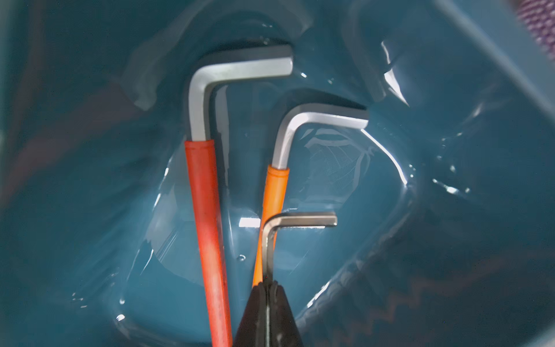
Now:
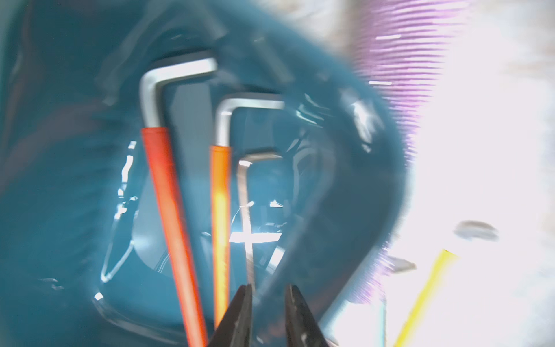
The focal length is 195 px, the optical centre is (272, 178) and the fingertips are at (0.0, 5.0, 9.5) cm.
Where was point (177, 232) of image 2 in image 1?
[216, 266]
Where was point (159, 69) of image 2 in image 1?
[216, 65]
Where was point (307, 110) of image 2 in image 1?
[395, 134]
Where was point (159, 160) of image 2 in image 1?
[203, 181]
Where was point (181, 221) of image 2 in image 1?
[220, 250]
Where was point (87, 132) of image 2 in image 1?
[114, 140]
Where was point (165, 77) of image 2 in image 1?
[223, 77]
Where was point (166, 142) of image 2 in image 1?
[212, 158]
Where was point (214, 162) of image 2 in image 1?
[270, 189]
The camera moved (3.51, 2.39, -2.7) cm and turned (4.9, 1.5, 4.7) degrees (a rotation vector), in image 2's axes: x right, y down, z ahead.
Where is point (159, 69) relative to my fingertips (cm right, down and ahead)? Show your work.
Match in image 1: (216, 65)
Lens distortion: small
With the camera's turn undone = (216, 65) rotated by (-4.9, -1.5, -4.7) degrees = (205, 90)
Disparity in x = 205 - 159 = 46 px
Pixels from centre = 205 - 272 = -67 px
Depth = (focal length * move right - pixels from centre * move ahead) / disparity = (195 * 3.51 - (-67) * (-2.7)) / 46 = (684.45 - 180.9) / 46 = 503.55 / 46 = 10.9 cm
Right of the camera ≈ -6.3 cm
Down from the camera ≈ -5.8 cm
From the fingertips = (right, down, depth) - fingertips = (-6.3, -5.8, 10.9) - (0.0, 5.0, 9.5) = (-6.3, -10.8, 1.4) cm
Is that point where the fingertips would close? no
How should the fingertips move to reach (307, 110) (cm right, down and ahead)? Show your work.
Match in image 1: (395, 134)
Lens distortion: small
With the camera's turn undone = (395, 134) rotated by (-4.9, -1.5, -4.7) degrees = (383, 142)
Disparity in x = 383 - 307 = 76 px
Pixels from centre = 383 - 272 = 111 px
Depth = (focal length * move right - pixels from centre * move ahead) / disparity = (195 * 3.51 - 111 * (-2.7)) / 76 = (684.45 - (-299.7)) / 76 = 984.15 / 76 = 12.9 cm
Right of the camera ≈ 2.3 cm
Down from the camera ≈ -4.2 cm
From the fingertips = (right, down, depth) - fingertips = (2.3, -4.2, 12.9) - (0.0, 5.0, 9.5) = (2.3, -9.2, 3.4) cm
Is that point where the fingertips would close? no
